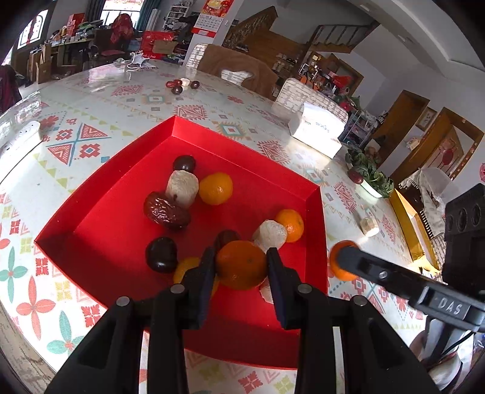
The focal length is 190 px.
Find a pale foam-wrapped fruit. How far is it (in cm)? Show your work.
Position in the image: (182, 186)
Opposite edges: (167, 181), (196, 194)
Span in the image = √((196 - 167)² + (194 - 181)²) = 32 px
True span ≈ 3.0 cm
Distance = focal length · true span / span in the image = 190 · 3.0 / 32 = 17.8 cm
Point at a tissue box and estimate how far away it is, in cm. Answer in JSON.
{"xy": [320, 133], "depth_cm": 42.5}
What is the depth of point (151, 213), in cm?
14.4
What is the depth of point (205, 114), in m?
0.345
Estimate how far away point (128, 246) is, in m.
0.134
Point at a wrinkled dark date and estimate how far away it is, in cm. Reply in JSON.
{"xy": [160, 209], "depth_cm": 14.6}
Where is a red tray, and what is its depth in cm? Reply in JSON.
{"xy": [96, 238], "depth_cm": 12.3}
